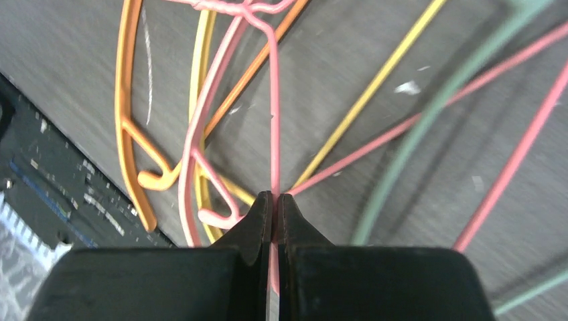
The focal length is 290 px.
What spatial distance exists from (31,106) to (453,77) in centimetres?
32.4

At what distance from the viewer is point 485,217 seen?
15.9cm

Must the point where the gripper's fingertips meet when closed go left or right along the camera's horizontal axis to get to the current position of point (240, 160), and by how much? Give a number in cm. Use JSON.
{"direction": "left", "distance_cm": 2.4}

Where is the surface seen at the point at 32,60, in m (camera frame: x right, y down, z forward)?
(-0.208, -0.087, 0.241)

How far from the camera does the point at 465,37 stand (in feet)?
0.48

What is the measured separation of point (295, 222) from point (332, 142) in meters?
0.09

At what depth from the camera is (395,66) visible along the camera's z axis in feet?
0.52

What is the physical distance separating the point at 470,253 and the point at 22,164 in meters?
0.37

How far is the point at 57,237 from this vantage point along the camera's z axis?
26.5 cm

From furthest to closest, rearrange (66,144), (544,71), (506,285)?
(66,144) > (506,285) > (544,71)

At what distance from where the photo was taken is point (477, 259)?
0.538 ft

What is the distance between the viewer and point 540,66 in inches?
5.51

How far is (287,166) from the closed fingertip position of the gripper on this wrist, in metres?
0.04

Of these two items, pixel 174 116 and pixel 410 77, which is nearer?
pixel 410 77

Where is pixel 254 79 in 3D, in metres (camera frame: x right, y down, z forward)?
(-0.017, -0.054, 0.185)

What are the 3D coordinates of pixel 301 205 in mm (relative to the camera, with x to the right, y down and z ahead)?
(13, 27, 190)

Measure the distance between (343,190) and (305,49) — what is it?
0.09 metres

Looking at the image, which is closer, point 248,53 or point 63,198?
point 248,53

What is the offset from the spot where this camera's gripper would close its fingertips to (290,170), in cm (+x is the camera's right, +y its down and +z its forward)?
(0.9, -1.4, 3.9)

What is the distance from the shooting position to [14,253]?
289 mm

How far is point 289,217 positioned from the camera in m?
0.10

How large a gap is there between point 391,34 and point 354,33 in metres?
0.02

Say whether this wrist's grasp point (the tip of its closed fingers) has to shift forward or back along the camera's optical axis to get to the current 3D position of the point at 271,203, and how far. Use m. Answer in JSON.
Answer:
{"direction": "back", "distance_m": 0.026}

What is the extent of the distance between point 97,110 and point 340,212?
0.20 m

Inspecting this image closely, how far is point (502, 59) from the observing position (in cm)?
14.4

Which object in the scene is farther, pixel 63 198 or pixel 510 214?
pixel 63 198

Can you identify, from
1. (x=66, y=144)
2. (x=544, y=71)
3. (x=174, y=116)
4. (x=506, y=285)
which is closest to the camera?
(x=544, y=71)
